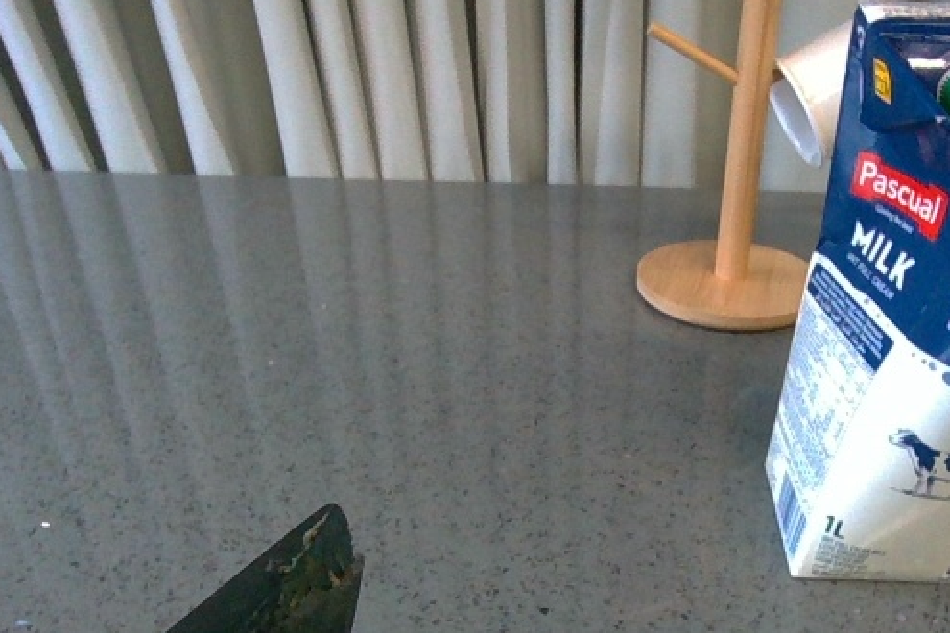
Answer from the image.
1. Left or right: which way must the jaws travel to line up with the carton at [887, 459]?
Right.
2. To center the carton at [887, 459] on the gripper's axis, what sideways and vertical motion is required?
Right by 8.9 centimetres, down by 8.6 centimetres.
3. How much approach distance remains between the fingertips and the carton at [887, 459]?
12.3 centimetres.
